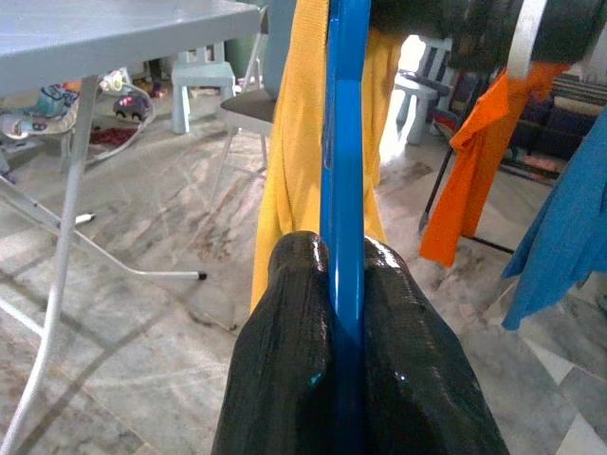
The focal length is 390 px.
Q1. Looking at this photo, what's the depth of the blue bar @ <343, 190>? Answer in a sentence.
A1. By my estimate, the blue bar @ <343, 190> is 7.8 centimetres from the camera.

Q2. How far does the camera sit from the surface at <476, 323>? Answer in a sentence.
A2. The camera is separated from the surface at <476, 323> by 112.4 centimetres.

Q3. Compared to the surface at <337, 441>, how much farther from the lens is the surface at <85, 123>? Answer in a sentence.
A3. The depth of the surface at <85, 123> minus the depth of the surface at <337, 441> comes out to 61.1 centimetres.

Q4. At what distance from the camera does the surface at <84, 54> appear? Tell me briefly.
A4. The surface at <84, 54> sits 44.6 centimetres from the camera.

Q5. Now determine: the surface at <491, 149> or the surface at <152, 264>, which is farther from the camera? Answer in a sentence.
A5. As for the surface at <491, 149> and the surface at <152, 264>, the farther away is the surface at <152, 264>.

